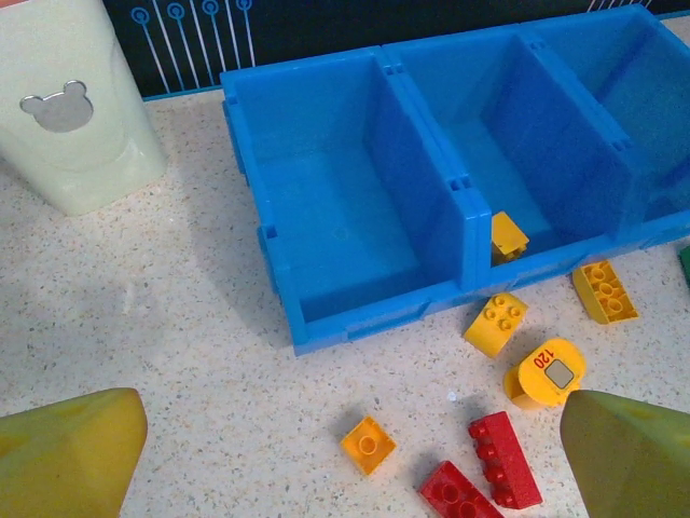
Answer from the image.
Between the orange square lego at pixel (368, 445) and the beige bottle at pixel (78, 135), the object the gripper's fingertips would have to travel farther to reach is the beige bottle.
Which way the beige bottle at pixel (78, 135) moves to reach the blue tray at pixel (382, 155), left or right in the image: right.
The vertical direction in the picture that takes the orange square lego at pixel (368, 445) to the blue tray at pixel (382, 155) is up.
